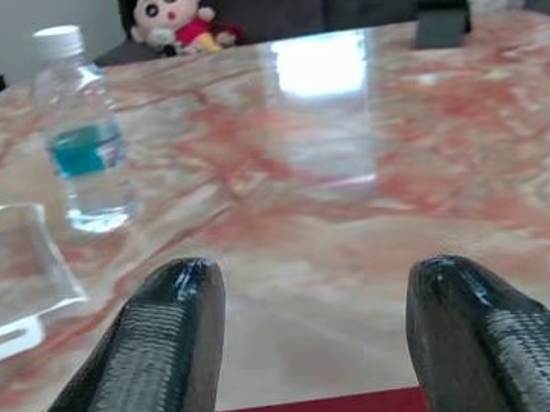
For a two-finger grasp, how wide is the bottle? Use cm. Roughly 4.9 centimeters.
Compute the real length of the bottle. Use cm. Best guess, 14.1 centimeters.
